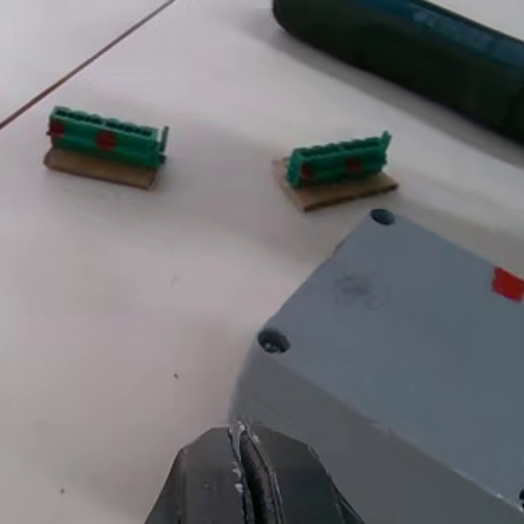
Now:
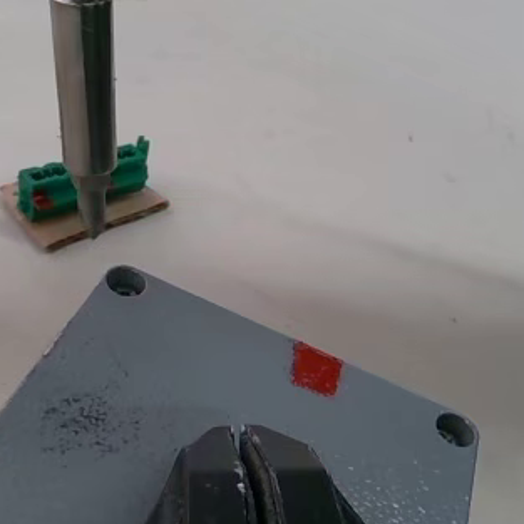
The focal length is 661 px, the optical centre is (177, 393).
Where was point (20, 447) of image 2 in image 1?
[321, 298]
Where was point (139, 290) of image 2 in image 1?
[392, 223]
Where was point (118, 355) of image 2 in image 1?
[379, 259]
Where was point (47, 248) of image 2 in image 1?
[304, 209]
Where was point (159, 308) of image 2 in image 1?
[405, 236]
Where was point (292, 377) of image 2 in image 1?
[492, 288]
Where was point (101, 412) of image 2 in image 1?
[367, 288]
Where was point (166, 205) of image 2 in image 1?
[396, 186]
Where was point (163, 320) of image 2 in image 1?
[409, 244]
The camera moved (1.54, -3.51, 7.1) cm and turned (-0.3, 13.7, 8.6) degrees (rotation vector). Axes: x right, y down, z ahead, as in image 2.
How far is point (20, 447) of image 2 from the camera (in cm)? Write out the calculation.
Match in image 1: (321, 298)
Lens distortion: small
Corrected for the turn = (321, 298) rotated by (0.3, -13.7, -8.6) degrees = (146, 288)
Shift in y = 288 - 447 = -159 px
Pixels from centre = 288 - 393 = -105 px
Depth = (focal length * move down - pixels from centre * move ahead) / shift = (661 * (-3.51) - (-105) * 7.1) / (-159) = (-2320.11 - (-745.5)) / (-159) = -1574.61 / (-159) = 9.9 cm
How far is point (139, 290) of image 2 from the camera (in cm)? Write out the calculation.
Match in image 1: (392, 223)
Lens distortion: small
Corrected for the turn = (392, 223) rotated by (0.3, -13.7, -8.6) degrees = (201, 209)
Shift in y = 209 - 290 = -81 px
Pixels from centre = 209 - 393 = -184 px
Depth = (focal length * move down - pixels from centre * move ahead) / shift = (661 * (-3.51) - (-184) * 7.1) / (-81) = (-2320.11 - (-1306.4)) / (-81) = -1013.71 / (-81) = 12.5 cm
